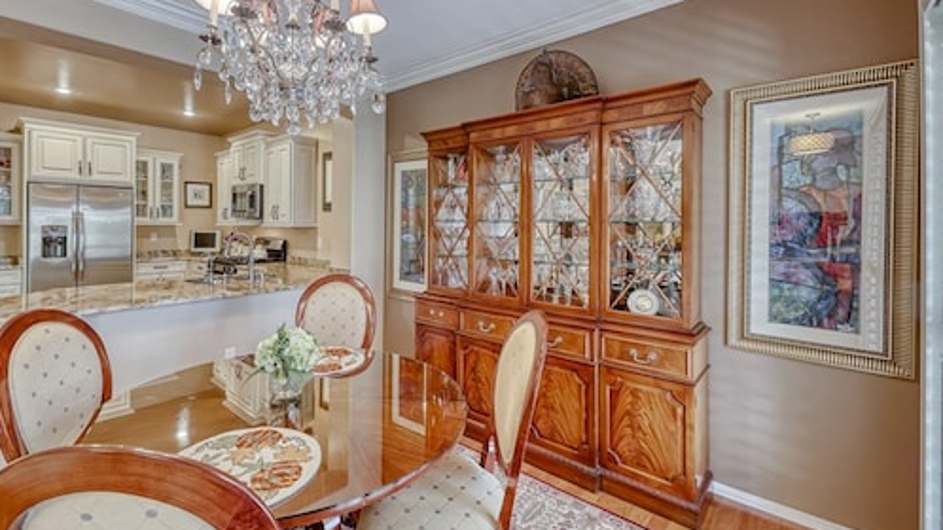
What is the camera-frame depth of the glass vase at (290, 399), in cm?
176.7
